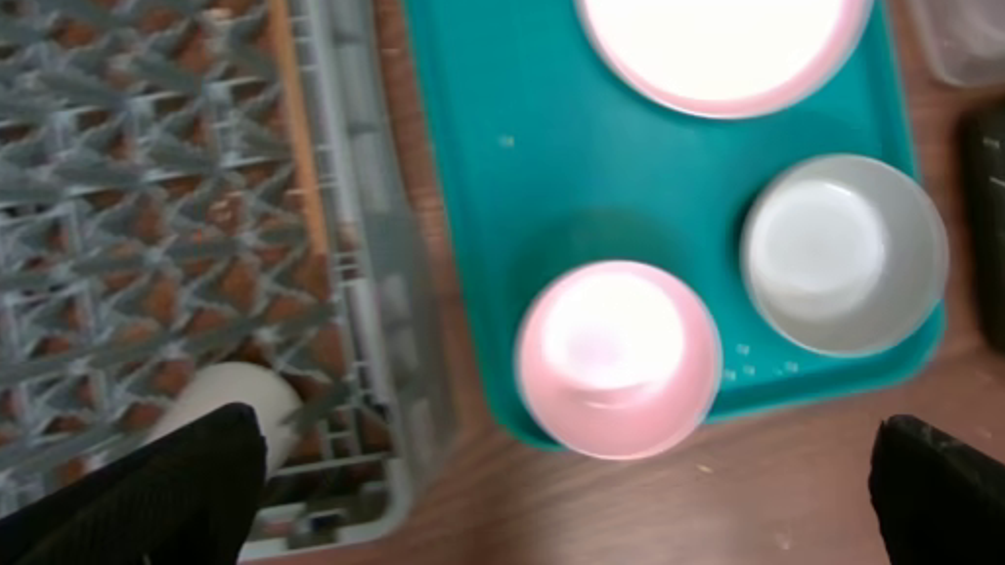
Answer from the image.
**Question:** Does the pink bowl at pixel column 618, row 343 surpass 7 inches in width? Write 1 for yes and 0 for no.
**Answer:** 0

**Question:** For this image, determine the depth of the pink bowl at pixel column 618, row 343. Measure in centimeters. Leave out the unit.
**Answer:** 39.9

